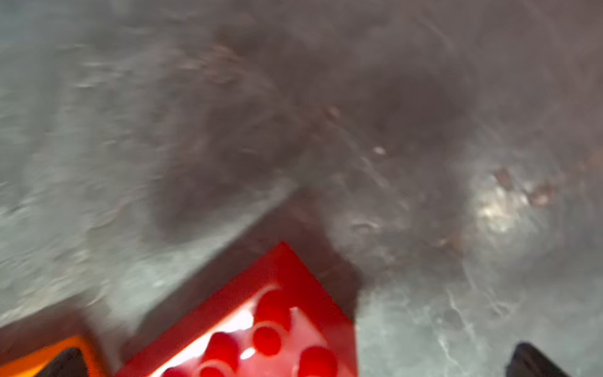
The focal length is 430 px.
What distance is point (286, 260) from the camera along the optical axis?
0.111 metres

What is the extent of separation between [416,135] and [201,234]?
0.200ft

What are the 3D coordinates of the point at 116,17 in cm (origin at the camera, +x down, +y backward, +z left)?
(-3.9, -10.0, 4.5)

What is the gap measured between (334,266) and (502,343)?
0.160 ft

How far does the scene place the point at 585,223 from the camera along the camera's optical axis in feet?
0.359

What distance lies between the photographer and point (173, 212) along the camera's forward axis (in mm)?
116

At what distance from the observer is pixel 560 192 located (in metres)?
0.107

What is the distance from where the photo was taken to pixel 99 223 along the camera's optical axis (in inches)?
4.67

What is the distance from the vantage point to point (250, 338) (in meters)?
0.103

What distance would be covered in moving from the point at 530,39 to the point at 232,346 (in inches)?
3.74

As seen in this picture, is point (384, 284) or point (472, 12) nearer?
point (472, 12)

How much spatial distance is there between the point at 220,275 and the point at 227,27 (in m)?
0.062

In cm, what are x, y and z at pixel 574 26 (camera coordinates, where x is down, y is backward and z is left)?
(-3.4, -9.4, -6.1)

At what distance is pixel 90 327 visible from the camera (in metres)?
0.130

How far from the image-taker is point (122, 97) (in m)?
0.106

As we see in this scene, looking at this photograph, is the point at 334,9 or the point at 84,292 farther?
the point at 84,292

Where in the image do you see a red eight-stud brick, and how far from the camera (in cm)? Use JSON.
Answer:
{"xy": [229, 374], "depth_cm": 10.3}
